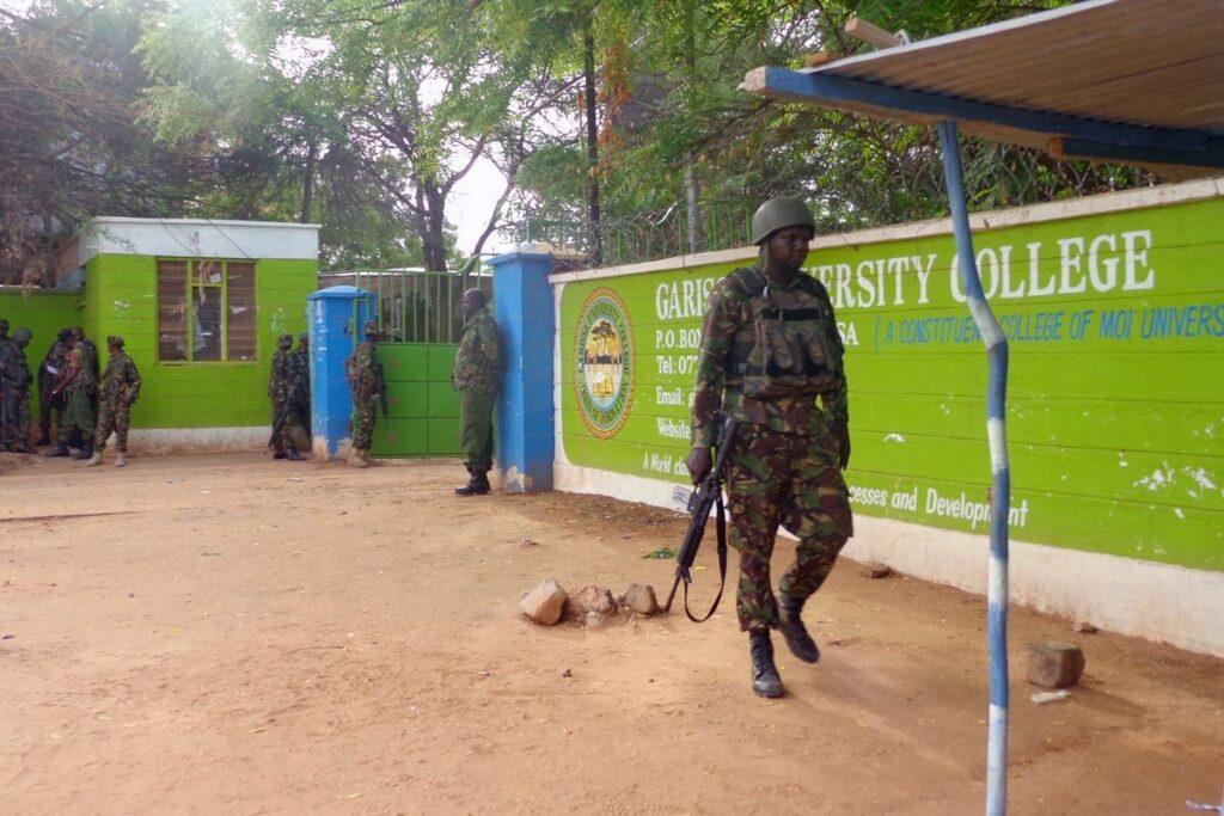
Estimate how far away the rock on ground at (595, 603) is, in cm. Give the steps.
Opposite edges: (567, 605), (616, 599)
Physical size ≈ 23.3 cm
Size in pixels = √((616 − 567)² + (605 − 599)²) = 49 px
Focal length ≈ 1130 px
Distance = focal length × physical size ÷ size in pixels = 1130 × 23.3 ÷ 49 = 537.3 cm
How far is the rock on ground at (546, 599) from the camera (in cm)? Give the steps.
Opposite edges: (519, 602), (566, 602)
Physical size ≈ 21.5 cm
Size in pixels = 566 − 519 = 47 px
Distance = focal length × physical size ÷ size in pixels = 1130 × 21.5 ÷ 47 = 516.9 cm
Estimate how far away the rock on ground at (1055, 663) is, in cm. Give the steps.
Opposite edges: (1026, 666), (1084, 666)
Physical size ≈ 21.1 cm
Size in pixels = 1084 − 1026 = 58 px
Distance = focal length × physical size ÷ size in pixels = 1130 × 21.1 ÷ 58 = 411.1 cm
